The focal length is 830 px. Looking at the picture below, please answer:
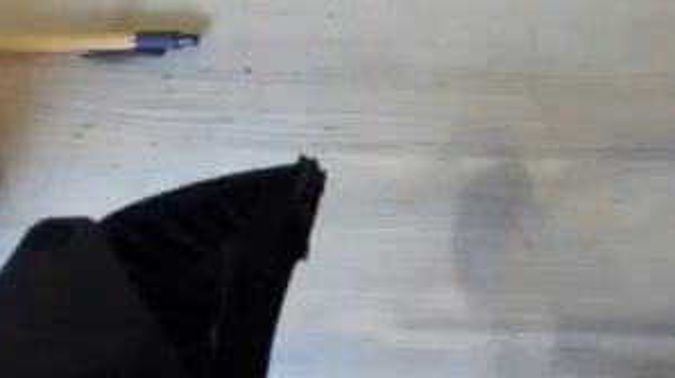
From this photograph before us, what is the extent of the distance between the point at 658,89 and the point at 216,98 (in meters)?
0.24

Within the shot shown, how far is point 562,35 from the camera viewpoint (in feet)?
1.38

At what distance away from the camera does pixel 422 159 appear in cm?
43.9

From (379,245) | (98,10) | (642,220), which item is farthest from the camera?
(98,10)

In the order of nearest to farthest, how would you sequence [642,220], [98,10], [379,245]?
[642,220] → [379,245] → [98,10]

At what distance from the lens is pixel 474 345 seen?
433 mm

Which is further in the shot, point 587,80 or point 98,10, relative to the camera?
point 98,10

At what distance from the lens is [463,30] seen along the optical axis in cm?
43.3

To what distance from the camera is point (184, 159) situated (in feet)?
1.55

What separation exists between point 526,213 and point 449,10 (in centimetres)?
11.6

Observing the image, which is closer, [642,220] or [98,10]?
[642,220]

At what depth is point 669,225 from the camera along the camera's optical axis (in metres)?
0.41

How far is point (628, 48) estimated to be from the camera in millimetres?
410

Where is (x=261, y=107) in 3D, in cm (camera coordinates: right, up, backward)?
(-4.0, 4.5, -46.2)

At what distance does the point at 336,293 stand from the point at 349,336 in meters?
0.02

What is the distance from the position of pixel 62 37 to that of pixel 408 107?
194mm

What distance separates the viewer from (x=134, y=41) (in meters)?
0.47

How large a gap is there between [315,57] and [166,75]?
8.4 centimetres

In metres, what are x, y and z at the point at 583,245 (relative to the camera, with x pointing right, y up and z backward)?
(0.126, -0.030, -0.417)

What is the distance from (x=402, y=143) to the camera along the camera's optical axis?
44.2 centimetres

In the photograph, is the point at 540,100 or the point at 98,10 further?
the point at 98,10

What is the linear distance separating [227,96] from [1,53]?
133mm

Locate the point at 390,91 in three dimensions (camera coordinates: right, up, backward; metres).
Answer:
(0.028, 0.052, -0.443)
